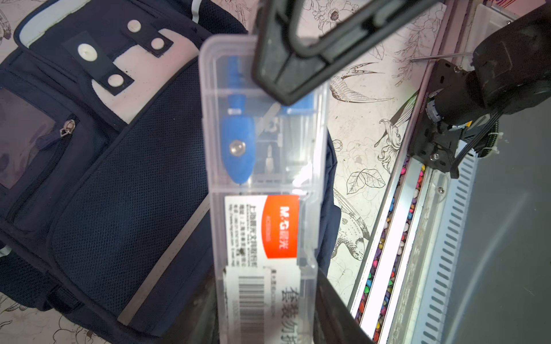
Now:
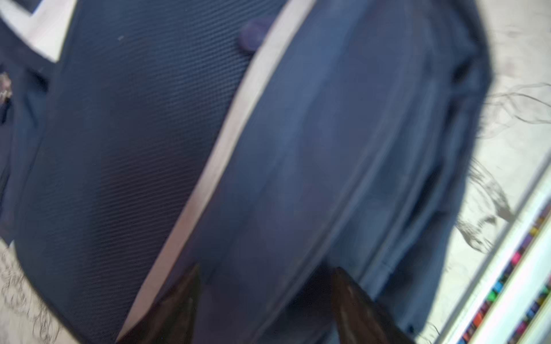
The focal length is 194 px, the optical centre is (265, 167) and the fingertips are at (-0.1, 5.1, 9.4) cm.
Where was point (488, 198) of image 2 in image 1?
[358, 227]
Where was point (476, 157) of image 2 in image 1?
[350, 203]
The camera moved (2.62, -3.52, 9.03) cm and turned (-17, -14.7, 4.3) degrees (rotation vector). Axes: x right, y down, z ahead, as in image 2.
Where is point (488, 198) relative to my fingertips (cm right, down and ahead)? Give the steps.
Match in image 1: (358, 227)
Lens distortion: small
Without the rotation = (358, 227) rotated by (17, 14.7, -4.3) degrees = (426, 163)
Shift in x = 426 - 488 = -62 px
Pixels from centre = 426 - 265 = 161 px
Depth = (focal length * move right - pixels from centre * move ahead) / shift = (194 * 2.62 - 161 * 9.03) / (-62) = (508.28 - 1453.83) / (-62) = -945.55 / (-62) = 15.3 cm
Right of the camera ≈ 17.7 cm
Down from the camera ≈ 2.3 cm
From the fingertips = (right, down, depth) - fingertips = (17.7, 2.3, 15.3) - (-0.1, 5.1, 9.4) = (17.8, -2.8, 5.9) cm
Between the fingers? no
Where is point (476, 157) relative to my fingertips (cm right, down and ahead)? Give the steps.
Match in image 1: (350, 203)
Lens distortion: small
Without the rotation = (350, 203) rotated by (17, 14.7, -4.3) degrees = (419, 136)
Shift in x = 419 - 476 = -57 px
Pixels from centre = 419 - 265 = 154 px
Depth = (focal length * move right - pixels from centre * move ahead) / shift = (194 * 2.62 - 154 * 9.03) / (-57) = (508.28 - 1390.62) / (-57) = -882.34 / (-57) = 15.5 cm
Right of the camera ≈ 17.0 cm
Down from the camera ≈ -0.7 cm
From the fingertips = (right, down, depth) - fingertips = (17.0, -0.7, 15.5) - (-0.1, 5.1, 9.4) = (17.1, -5.8, 6.1) cm
Between the fingers? no
